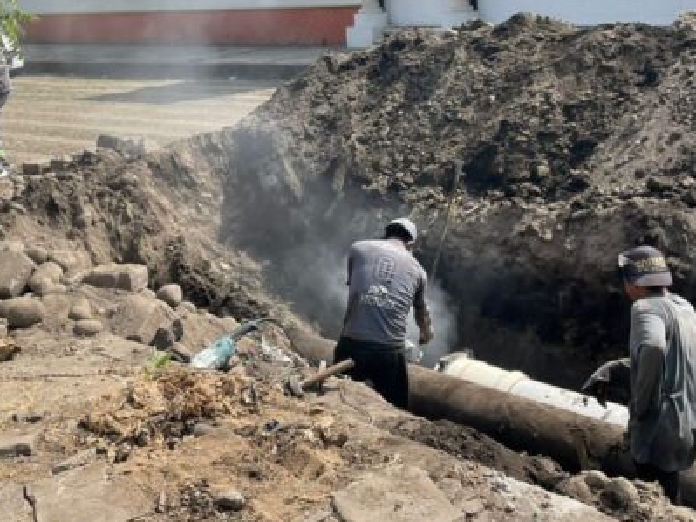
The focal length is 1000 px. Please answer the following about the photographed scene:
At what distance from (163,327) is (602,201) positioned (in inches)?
158

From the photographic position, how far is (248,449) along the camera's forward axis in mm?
4156

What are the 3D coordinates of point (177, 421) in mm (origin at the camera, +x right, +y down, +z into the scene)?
(-743, 692, 4421)

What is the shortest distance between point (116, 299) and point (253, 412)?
2602mm

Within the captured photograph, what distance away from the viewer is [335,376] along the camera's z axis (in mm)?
6350

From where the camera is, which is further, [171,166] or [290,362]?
[171,166]

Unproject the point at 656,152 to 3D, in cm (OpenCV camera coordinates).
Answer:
(275, -97, 892)

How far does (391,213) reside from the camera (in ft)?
32.9

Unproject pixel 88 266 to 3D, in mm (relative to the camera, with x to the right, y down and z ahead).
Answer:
(-2186, 40, 8444)

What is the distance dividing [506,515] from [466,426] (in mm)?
2378

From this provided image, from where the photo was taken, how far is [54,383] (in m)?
5.07

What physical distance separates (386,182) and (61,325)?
4.80 metres

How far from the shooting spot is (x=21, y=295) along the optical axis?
256 inches

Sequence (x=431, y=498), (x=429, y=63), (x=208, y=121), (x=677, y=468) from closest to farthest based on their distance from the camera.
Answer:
(x=431, y=498) < (x=677, y=468) < (x=429, y=63) < (x=208, y=121)

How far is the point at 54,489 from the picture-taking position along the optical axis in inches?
155

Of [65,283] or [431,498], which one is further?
[65,283]

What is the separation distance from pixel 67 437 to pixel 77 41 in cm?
2710

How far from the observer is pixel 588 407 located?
22.2 feet

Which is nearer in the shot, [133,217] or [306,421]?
[306,421]

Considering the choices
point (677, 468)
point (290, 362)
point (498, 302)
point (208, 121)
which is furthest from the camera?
point (208, 121)

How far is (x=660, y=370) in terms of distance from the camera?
5.23 m

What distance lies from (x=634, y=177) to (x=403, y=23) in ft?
45.4

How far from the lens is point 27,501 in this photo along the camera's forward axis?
12.7 ft
